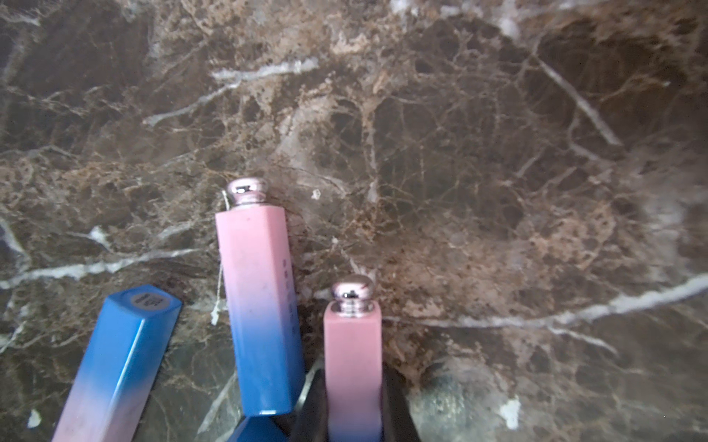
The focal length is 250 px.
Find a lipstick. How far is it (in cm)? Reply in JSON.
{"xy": [352, 356], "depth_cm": 8.0}
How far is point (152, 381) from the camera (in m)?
0.11
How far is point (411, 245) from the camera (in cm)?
10.2
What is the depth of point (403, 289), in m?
0.10
